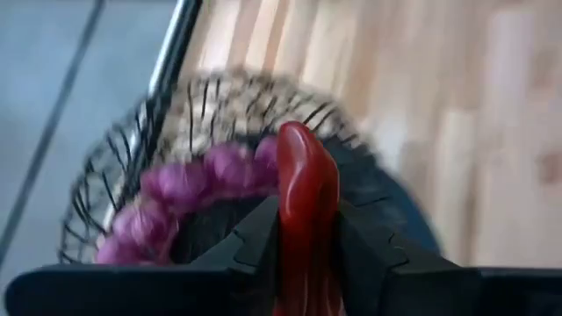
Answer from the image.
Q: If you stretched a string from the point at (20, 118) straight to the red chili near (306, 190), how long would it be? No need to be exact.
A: approximately 2.21 metres
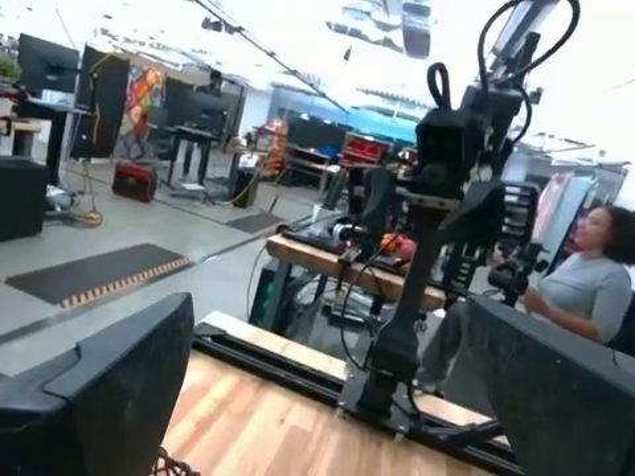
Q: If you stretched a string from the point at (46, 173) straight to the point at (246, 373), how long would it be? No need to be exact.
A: approximately 3.38 metres
